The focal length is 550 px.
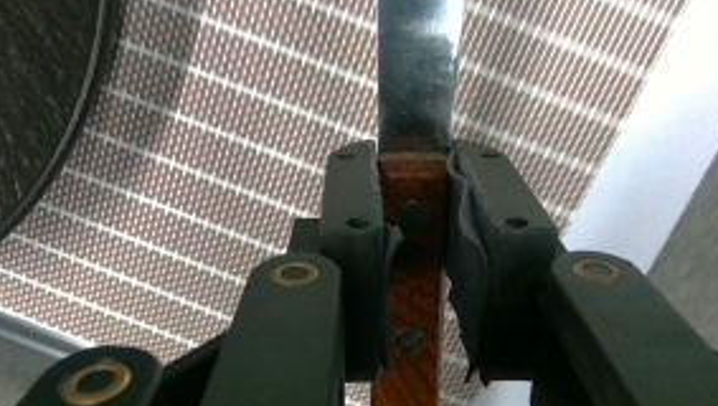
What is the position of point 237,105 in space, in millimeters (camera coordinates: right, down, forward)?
(-31, -25, 143)

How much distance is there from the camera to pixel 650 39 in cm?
12.8

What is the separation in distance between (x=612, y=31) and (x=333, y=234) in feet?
0.304

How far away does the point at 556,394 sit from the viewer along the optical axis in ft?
0.249

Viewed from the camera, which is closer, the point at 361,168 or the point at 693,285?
the point at 361,168

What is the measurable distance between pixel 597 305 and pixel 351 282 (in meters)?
0.033

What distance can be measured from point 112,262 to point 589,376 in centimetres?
13.7

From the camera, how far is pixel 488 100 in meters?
0.136

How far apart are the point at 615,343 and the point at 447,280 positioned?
0.039 metres

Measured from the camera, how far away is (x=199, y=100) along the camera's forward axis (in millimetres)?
143

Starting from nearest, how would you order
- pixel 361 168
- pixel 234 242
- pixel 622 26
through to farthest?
pixel 361 168
pixel 622 26
pixel 234 242

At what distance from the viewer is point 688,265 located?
0.144 m

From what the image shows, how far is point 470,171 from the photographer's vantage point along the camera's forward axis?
0.324 ft

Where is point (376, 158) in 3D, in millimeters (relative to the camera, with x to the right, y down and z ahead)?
(3, -8, 99)

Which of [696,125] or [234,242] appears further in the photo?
[234,242]

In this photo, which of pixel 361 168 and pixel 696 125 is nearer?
pixel 361 168

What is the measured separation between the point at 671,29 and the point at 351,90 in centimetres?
7.7

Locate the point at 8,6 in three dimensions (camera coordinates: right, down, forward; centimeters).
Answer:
(-7.9, -4.5, 12.8)

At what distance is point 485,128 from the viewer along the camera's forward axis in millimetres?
138

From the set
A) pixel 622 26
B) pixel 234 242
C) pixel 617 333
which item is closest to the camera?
pixel 617 333

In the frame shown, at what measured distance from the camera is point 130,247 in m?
0.158

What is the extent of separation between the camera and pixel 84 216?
15.7cm

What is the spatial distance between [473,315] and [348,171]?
0.104 feet
